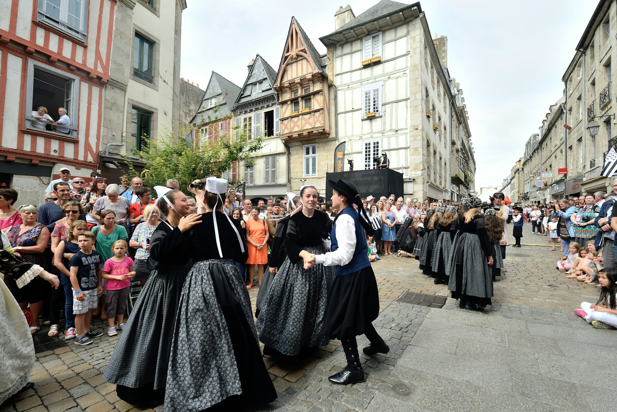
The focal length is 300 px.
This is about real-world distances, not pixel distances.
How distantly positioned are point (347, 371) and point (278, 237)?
1670 millimetres

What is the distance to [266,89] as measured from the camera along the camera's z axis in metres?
24.4

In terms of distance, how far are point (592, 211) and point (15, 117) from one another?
17.5 meters

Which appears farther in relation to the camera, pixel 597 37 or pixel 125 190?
pixel 597 37

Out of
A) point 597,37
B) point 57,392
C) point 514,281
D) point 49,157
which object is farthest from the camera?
point 597,37

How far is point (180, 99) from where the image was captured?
86.0 feet

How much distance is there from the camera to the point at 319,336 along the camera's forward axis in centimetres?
331

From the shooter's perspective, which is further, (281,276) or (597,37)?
(597,37)

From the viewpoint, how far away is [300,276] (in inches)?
127

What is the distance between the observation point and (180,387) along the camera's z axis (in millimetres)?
2226

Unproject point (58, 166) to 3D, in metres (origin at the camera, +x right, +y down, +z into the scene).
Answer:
(-8.61, -1.37, 10.48)

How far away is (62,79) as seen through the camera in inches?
424

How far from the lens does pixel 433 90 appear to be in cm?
2274

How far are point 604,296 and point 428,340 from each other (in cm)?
304

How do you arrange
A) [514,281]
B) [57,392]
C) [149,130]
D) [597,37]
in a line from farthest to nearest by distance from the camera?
1. [597,37]
2. [149,130]
3. [514,281]
4. [57,392]

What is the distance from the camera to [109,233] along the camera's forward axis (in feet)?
15.6

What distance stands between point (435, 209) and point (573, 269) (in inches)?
149

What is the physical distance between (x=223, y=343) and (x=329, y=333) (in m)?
0.99

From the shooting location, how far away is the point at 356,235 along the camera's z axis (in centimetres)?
291

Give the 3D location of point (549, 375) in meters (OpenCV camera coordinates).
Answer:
(2.38, 1.67, 2.91)

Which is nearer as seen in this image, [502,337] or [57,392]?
[57,392]

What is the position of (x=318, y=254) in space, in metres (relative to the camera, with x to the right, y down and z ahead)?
(0.11, 0.54, 3.33)

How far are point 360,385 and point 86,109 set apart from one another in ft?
43.3
